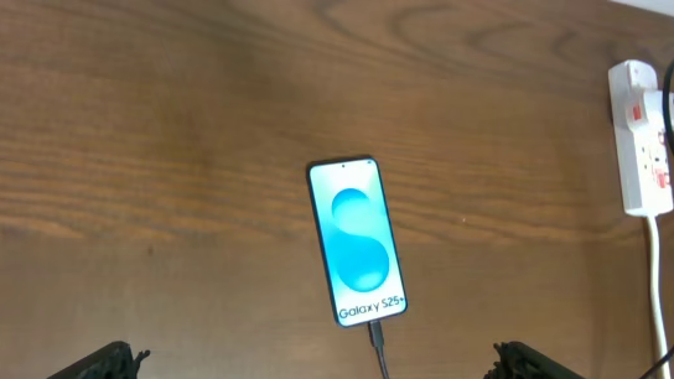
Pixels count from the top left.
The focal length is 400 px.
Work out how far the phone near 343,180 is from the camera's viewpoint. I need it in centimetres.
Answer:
39.4
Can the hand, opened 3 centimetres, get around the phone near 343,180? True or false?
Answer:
false
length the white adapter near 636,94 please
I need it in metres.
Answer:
0.203
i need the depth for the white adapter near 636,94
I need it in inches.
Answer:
19.8
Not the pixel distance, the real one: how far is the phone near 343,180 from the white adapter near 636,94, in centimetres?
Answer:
41.1
